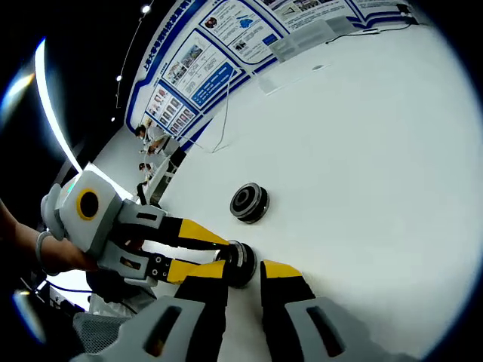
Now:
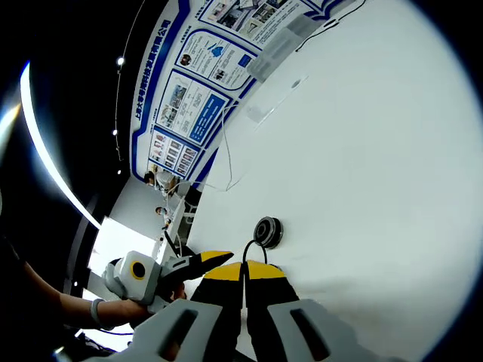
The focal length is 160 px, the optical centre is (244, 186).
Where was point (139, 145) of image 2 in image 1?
[140, 96]
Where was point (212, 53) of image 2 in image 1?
[240, 23]
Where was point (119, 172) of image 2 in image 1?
[113, 119]
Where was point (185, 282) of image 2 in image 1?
[147, 241]
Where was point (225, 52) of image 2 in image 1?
[253, 26]
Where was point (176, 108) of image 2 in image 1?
[186, 67]
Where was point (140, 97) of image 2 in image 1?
[154, 49]
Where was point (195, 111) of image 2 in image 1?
[205, 74]
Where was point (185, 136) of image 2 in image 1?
[187, 97]
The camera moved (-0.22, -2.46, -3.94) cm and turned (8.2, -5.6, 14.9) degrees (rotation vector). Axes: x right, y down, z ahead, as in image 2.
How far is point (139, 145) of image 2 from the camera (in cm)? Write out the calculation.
Same point in image 1: (140, 96)
Lens distortion: too large to triangulate
Depth by eye: about 293.0 cm
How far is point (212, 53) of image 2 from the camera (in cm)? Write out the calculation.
Same point in image 1: (240, 23)
Lens distortion: too large to triangulate
Depth by eye: about 148.1 cm
